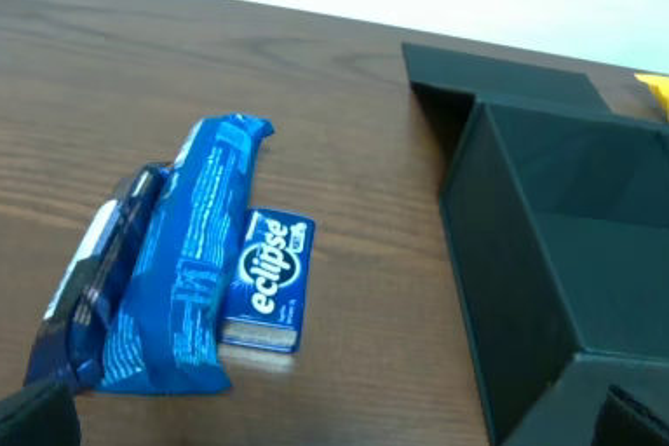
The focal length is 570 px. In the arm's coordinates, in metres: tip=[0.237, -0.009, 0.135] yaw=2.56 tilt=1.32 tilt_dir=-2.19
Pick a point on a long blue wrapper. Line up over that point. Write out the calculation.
Long blue wrapper: at (159, 352)
Going straight down, the gripper lands: below the picture
Offset right in the picture ≈ -0.049 m
Offset up in the picture ≈ 0.089 m
Picture right, in the arm's axes = (cos(yaw), sin(yaw)) = (cos(2.56), sin(2.56)) = (-0.836, 0.549)
Picture up, in the arm's axes = (-sin(yaw), cos(yaw)) = (-0.549, -0.836)
Move = offset right × picture right + offset up × picture up = -0.049 × (-0.836, 0.549) + 0.089 × (-0.549, -0.836) = (-0.008, -0.101) m
Target = tip + move = (0.237, -0.009) + (-0.008, -0.101) = (0.229, -0.110) m
Distance to move = √((-0.008)² + (-0.101)²) = 0.101 m
Lined up already (within 0.02 m)? 0.101 ≥ 0.02, so no
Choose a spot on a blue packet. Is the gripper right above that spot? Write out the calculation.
Blue packet: at (263, 302)
Going straight down, the gripper lands: below the picture
Offset right in the picture ≈ -0.010 m
Offset up in the picture ≈ 0.128 m
Picture right, in the arm's axes = (cos(yaw), sin(yaw)) = (cos(2.56), sin(2.56)) = (-0.836, 0.549)
Picture up, in the arm's axes = (-sin(yaw), cos(yaw)) = (-0.549, -0.836)
Move = offset right × picture right + offset up × picture up = -0.010 × (-0.836, 0.549) + 0.128 × (-0.549, -0.836) = (-0.062, -0.112) m
Target = tip + move = (0.237, -0.009) + (-0.062, -0.112) = (0.175, -0.121) m
Distance to move = √((-0.062)² + (-0.112)²) = 0.128 m
Lined up (within 0.02 m)? 0.128 ≥ 0.02, so no
